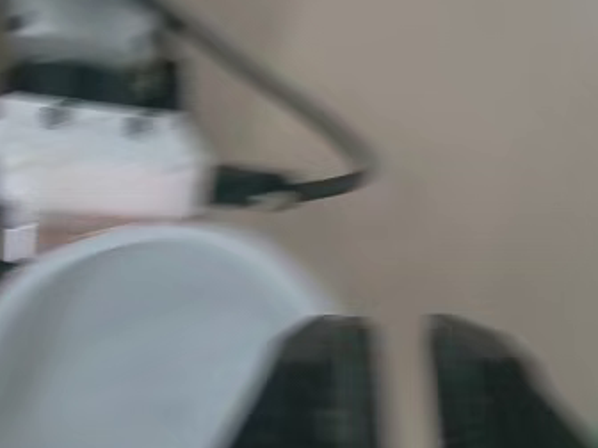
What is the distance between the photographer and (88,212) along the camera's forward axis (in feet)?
0.563

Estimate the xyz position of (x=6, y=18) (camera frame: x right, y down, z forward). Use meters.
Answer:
(-0.109, -0.076, 0.271)

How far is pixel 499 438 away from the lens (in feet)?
0.221

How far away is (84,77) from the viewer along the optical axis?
220 mm

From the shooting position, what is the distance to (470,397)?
73 mm

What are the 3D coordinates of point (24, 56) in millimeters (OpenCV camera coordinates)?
(-83, -50, 219)

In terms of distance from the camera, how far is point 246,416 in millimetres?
71

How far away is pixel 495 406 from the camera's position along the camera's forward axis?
0.234 feet

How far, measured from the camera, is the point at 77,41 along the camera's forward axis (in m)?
0.223

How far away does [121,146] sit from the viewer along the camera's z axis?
0.179m

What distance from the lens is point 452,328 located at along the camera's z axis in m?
0.092

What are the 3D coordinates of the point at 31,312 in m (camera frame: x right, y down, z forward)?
(-0.042, 0.014, 0.110)
